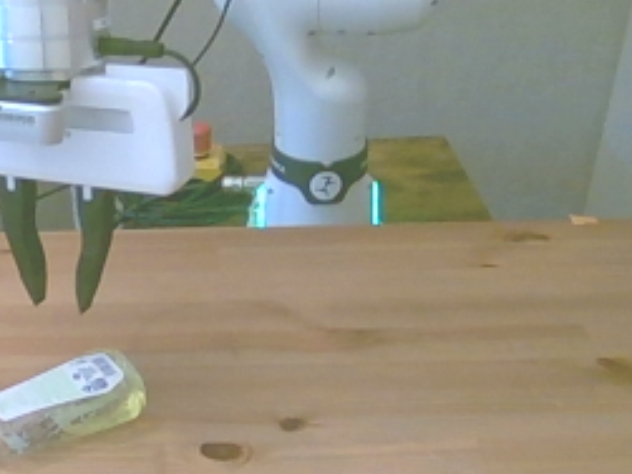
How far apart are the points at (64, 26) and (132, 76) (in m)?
0.051
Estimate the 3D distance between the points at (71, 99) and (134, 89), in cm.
4.8
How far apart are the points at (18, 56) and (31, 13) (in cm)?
2.8
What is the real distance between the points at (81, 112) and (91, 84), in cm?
2.2
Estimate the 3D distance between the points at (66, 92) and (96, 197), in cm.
7.5
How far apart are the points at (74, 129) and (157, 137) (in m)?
0.060
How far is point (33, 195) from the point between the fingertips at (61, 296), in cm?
7.8
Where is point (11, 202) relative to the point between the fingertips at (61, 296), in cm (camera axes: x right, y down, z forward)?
-3.2, -6.6, -2.9
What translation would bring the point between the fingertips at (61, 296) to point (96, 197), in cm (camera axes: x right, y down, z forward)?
3.0, -6.6, -5.7
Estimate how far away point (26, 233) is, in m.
0.704
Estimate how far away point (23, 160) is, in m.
0.671
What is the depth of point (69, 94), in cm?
63.8
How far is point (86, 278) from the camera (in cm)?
70.4
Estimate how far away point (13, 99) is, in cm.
65.9
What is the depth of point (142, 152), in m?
0.633
